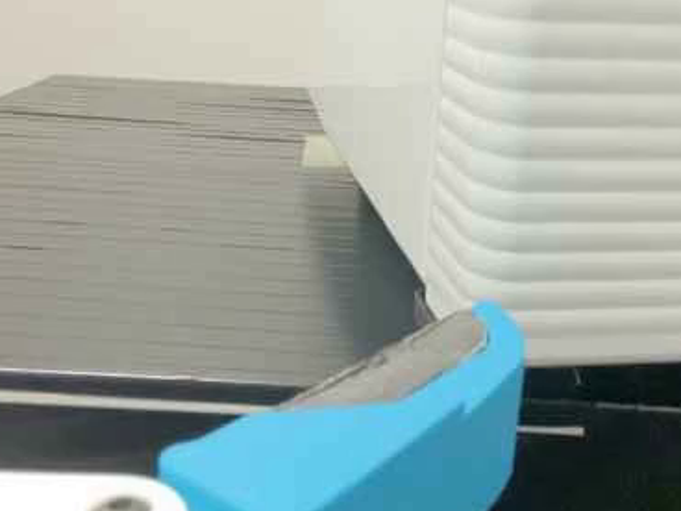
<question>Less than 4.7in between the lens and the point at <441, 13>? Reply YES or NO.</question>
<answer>NO.</answer>
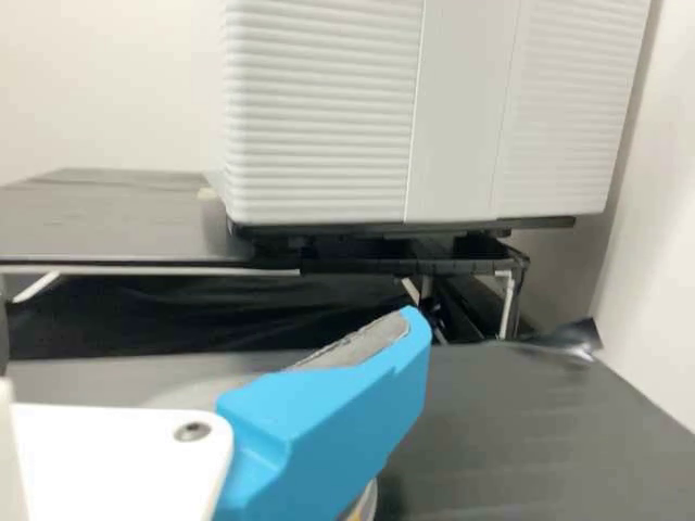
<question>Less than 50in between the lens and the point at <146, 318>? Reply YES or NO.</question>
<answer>YES.</answer>
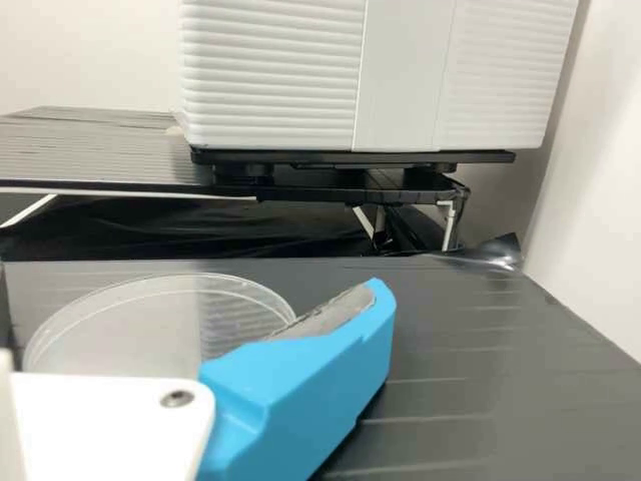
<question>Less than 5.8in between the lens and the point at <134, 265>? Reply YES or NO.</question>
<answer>NO.</answer>
